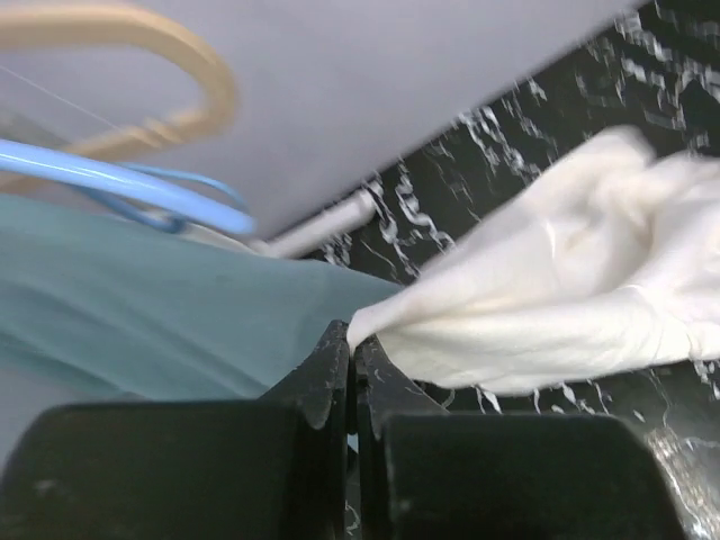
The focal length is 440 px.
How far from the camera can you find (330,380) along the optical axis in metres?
0.090

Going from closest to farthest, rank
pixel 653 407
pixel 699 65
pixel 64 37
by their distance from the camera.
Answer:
pixel 64 37 → pixel 653 407 → pixel 699 65

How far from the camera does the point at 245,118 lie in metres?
0.462

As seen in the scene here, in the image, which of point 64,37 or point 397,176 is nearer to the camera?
point 64,37

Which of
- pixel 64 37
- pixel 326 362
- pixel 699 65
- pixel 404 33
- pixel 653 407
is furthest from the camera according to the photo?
pixel 699 65

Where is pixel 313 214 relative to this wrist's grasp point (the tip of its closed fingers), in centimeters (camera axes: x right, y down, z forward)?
(-6.9, -10.7, 49.1)

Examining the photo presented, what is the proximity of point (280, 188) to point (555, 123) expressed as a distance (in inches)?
13.97

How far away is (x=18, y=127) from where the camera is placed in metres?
0.338

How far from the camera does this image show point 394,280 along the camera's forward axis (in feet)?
1.816

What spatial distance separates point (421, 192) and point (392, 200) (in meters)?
0.041

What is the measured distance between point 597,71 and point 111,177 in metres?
0.583

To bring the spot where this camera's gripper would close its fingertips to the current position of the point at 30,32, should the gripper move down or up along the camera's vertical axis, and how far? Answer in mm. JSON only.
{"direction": "up", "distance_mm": 118}

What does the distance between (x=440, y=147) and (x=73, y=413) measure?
0.600 meters

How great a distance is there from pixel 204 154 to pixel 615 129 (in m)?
0.471

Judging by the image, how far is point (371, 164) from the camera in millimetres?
605

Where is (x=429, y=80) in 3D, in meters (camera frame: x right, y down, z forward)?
(0.080, -0.231, 0.519)

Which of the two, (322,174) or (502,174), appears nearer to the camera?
(502,174)

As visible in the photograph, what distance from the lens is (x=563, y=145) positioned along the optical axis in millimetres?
526

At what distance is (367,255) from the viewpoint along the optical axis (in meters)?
0.580

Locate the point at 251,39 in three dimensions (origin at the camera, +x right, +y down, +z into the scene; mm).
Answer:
(-100, -213, 395)

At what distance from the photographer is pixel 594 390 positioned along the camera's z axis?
429mm

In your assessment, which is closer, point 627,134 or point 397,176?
point 627,134

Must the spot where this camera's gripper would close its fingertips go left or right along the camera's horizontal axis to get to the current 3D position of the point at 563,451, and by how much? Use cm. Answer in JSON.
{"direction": "right", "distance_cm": 1.7}

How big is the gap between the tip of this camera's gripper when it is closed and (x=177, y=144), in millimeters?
171

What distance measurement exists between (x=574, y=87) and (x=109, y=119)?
52.7cm

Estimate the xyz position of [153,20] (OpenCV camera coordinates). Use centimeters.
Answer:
(-8.4, -10.2, 17.5)

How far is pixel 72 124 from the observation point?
0.377 meters
